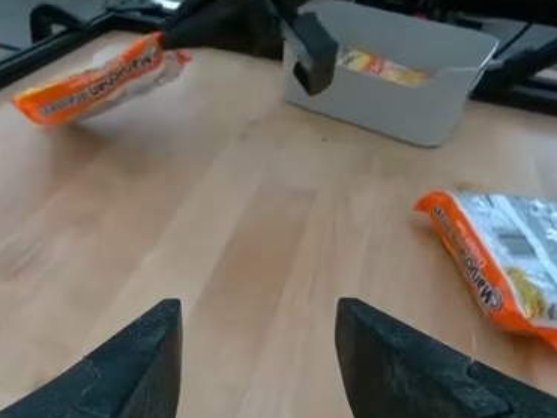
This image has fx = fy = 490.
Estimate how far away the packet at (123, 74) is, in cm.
40.6
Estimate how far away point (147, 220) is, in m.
0.35
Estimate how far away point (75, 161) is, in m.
0.41
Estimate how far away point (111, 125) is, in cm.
46.1
